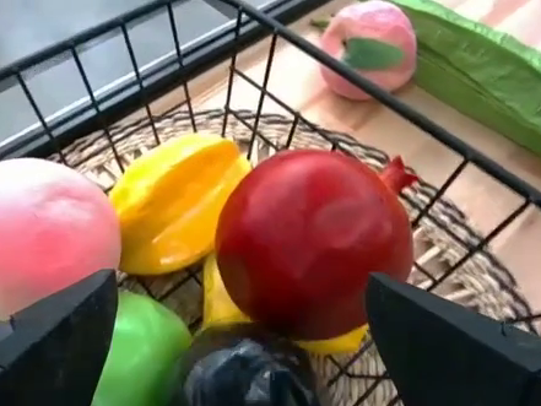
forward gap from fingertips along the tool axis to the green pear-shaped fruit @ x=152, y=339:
1.4 in
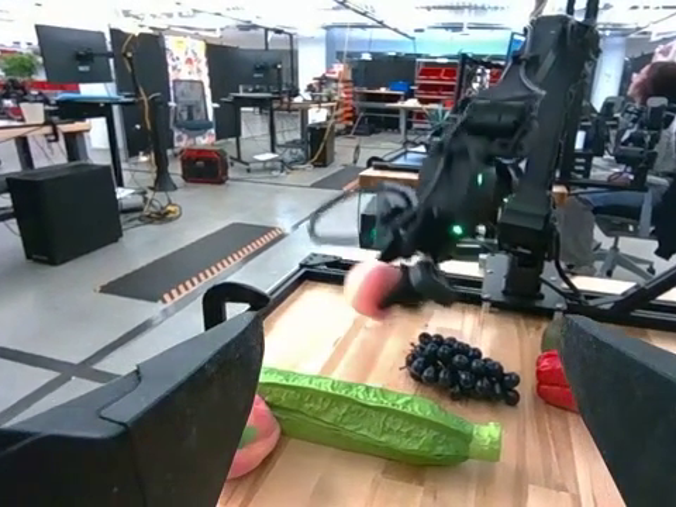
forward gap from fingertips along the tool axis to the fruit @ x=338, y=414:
9.7 in
